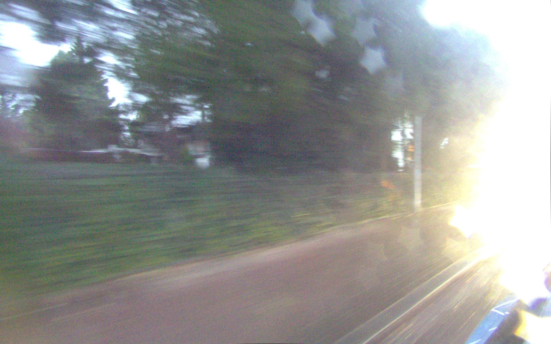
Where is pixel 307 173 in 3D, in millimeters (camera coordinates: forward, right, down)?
(5596, 701, 90)

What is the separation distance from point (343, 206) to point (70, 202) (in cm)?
513

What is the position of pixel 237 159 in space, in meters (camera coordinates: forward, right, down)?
(4.61, -0.56, -0.14)

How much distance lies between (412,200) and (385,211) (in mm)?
1721

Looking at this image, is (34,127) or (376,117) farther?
(34,127)

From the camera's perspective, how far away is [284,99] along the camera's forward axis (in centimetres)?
396

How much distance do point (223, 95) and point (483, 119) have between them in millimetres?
9951

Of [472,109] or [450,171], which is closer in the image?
[472,109]

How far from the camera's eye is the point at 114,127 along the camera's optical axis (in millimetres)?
9209

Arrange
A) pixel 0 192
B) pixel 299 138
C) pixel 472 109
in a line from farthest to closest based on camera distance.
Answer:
pixel 472 109
pixel 299 138
pixel 0 192

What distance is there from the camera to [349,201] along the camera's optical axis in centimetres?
655

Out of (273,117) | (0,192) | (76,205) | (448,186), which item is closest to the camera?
(0,192)

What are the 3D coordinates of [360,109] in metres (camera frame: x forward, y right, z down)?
(5.80, 1.80, -1.16)

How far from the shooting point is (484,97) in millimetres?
9165

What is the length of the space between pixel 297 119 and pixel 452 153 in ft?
28.5

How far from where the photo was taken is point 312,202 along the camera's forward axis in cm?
570

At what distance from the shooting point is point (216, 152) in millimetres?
4628

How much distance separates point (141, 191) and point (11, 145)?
20.9ft

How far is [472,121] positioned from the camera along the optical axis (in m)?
9.24

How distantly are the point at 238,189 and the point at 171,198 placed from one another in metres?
1.12

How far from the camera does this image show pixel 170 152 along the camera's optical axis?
22.9 feet

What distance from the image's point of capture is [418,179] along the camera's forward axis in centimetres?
891

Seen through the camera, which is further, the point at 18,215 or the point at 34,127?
the point at 34,127
